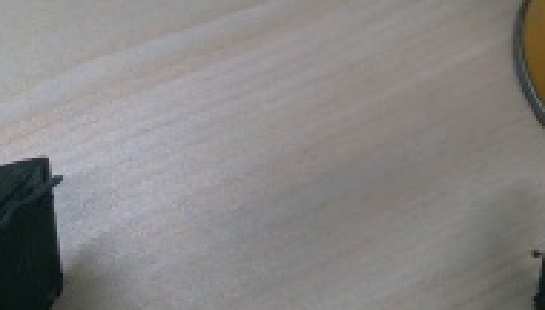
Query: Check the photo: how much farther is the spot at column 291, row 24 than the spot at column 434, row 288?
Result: 1.1 inches
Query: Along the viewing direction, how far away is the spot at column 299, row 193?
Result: 4.5 inches
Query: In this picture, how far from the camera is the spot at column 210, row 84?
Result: 5.0 inches
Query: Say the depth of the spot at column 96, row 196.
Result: 4.5 inches
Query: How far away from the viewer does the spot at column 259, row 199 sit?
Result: 4.5 inches
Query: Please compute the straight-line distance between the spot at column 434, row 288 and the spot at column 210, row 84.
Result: 2.3 inches
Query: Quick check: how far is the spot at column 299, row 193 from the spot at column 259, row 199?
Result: 0.3 inches
